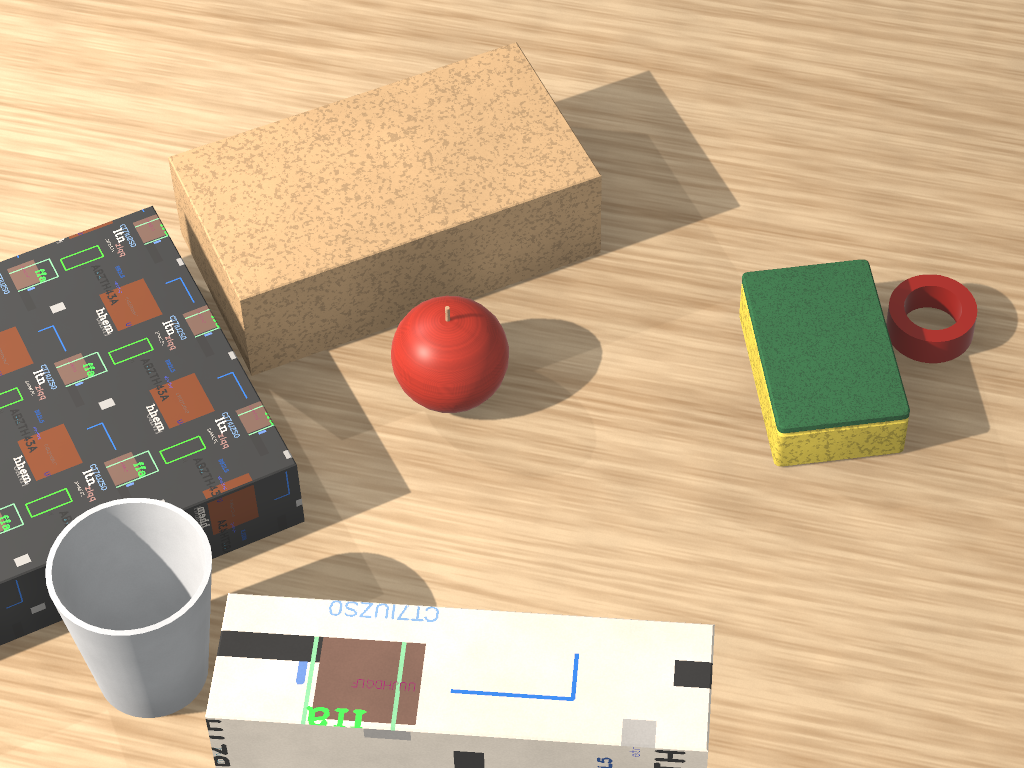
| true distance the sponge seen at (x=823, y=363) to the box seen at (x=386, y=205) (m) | 0.26 |
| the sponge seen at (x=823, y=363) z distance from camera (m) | 1.45 |
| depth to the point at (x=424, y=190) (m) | 1.49 |
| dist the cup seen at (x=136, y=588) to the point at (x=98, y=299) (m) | 0.18 |
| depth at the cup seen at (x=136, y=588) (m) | 1.37 |
